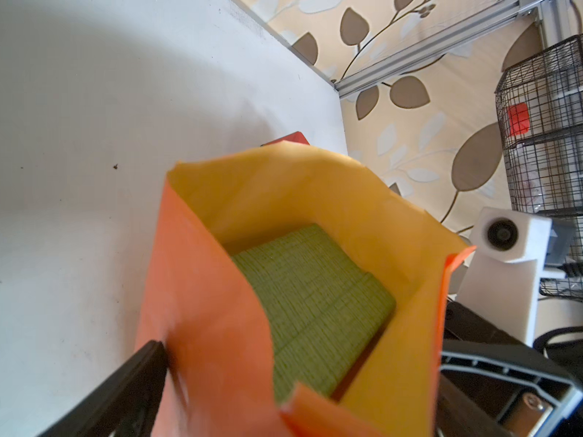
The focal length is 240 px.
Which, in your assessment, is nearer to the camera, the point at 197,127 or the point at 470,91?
the point at 197,127

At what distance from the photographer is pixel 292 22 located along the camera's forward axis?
435 millimetres

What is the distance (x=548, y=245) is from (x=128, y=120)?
335 mm

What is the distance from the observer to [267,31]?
1.308 ft

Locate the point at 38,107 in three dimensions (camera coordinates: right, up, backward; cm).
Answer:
(-16.5, 6.8, -14.9)

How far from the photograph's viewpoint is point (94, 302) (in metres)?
0.162

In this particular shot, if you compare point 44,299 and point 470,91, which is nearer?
point 44,299

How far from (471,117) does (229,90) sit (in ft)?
1.826

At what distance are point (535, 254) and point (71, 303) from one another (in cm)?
31.5

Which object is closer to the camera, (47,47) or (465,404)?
(465,404)

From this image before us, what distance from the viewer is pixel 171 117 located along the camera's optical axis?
9.01 inches

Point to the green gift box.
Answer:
(312,302)

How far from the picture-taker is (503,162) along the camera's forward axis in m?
0.546

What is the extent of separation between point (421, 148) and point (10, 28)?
0.699 m

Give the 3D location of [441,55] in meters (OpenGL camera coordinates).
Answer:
(0.347, 0.357, -0.584)

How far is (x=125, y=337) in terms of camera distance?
0.574 ft

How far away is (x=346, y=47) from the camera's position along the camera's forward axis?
1.767ft

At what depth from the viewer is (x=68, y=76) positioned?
0.165m
